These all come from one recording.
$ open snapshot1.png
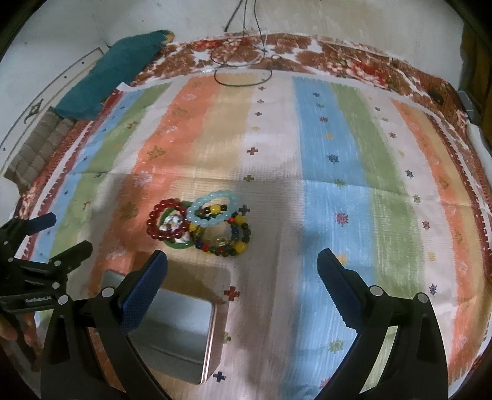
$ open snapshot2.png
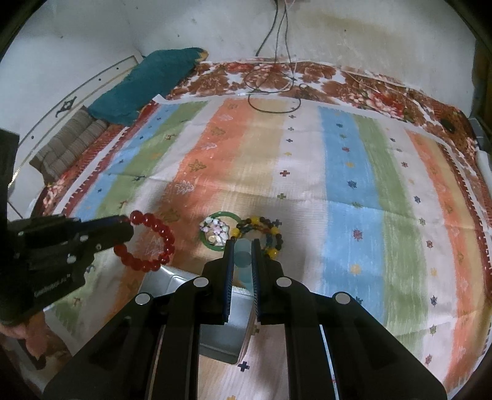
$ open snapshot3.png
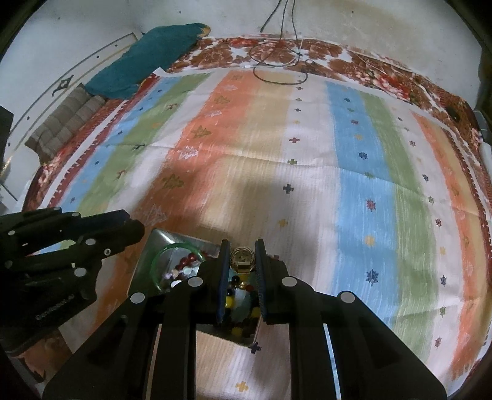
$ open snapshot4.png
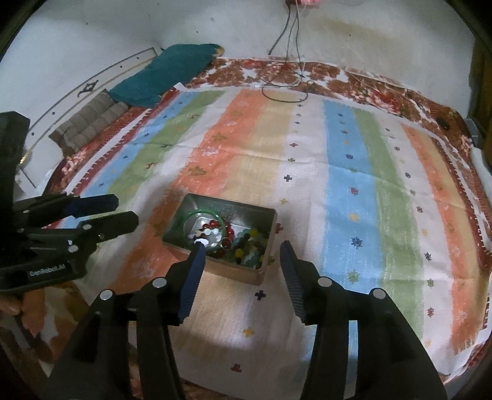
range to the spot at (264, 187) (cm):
36.2
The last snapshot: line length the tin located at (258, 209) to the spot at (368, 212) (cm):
22.3
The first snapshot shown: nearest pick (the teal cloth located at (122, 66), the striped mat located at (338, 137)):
striped mat
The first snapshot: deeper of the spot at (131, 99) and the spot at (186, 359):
spot at (131, 99)
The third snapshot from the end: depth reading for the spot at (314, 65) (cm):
65.6
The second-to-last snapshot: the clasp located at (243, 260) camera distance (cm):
12.7
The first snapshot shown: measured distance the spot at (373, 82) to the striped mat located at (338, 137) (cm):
44.1
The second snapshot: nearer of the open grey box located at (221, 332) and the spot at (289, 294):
spot at (289, 294)
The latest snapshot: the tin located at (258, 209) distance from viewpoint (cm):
26.2
